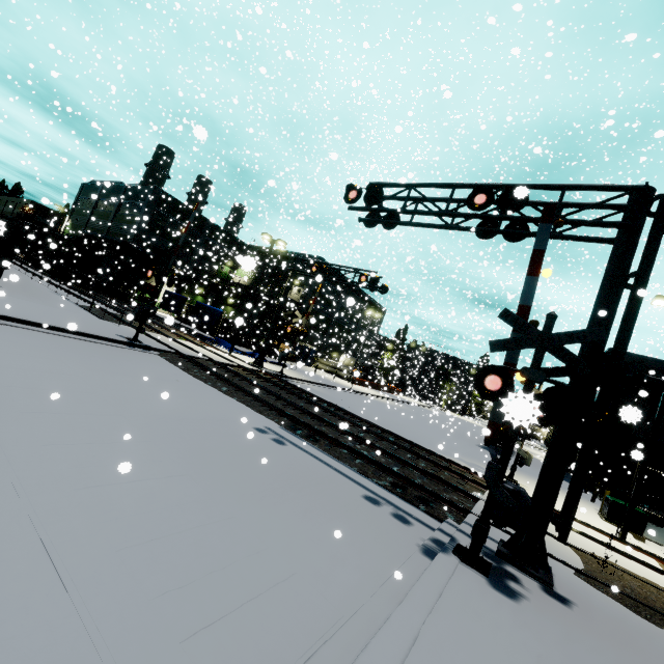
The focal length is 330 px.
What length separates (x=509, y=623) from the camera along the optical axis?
16.1 ft

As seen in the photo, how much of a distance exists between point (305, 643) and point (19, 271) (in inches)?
1573

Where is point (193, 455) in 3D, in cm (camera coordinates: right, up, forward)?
(-297, -266, 712)

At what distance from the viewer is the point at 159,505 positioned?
16.5 feet

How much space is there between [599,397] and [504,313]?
308 cm

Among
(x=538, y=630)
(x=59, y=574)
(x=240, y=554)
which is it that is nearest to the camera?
(x=59, y=574)

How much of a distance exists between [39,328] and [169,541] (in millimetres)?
12762

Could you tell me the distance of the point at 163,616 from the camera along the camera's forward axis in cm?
335

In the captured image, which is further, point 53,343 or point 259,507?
point 53,343

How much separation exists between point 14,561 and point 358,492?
22.0ft

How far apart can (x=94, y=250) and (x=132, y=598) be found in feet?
148

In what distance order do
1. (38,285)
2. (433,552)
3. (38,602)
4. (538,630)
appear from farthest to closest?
1. (38,285)
2. (433,552)
3. (538,630)
4. (38,602)

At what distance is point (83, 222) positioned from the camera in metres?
51.5

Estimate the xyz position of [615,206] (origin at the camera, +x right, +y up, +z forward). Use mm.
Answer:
(7058, 3110, 8258)

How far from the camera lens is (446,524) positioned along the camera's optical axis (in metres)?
8.32

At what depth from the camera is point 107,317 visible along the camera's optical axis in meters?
21.2

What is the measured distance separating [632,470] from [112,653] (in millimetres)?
32222

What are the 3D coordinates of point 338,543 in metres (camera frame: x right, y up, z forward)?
(0.12, -3.71, 5.84)

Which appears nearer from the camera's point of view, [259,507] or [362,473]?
[259,507]

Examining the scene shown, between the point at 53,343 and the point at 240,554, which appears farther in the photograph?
the point at 53,343

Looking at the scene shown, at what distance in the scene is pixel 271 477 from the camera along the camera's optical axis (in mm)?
7453

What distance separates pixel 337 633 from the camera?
12.5 feet

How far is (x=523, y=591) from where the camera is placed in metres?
5.99
